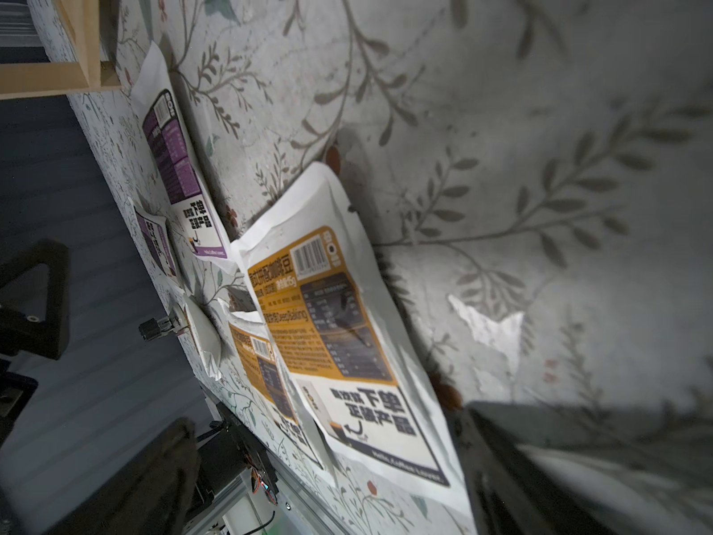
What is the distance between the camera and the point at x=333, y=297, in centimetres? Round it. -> The point at x=333, y=297 sits 12 centimetres from the camera.
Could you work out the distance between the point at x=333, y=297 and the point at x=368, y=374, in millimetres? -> The direct distance between the point at x=333, y=297 and the point at x=368, y=374 works out to 33 millimetres.
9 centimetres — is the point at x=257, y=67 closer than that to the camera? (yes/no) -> no
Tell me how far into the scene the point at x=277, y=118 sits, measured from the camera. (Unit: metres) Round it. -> The distance from the camera to the point at x=277, y=118 is 0.12 metres.
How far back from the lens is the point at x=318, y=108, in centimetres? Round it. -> From the viewpoint of this photo, the point at x=318, y=108 is 10 centimetres away.
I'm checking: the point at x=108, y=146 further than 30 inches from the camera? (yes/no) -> no
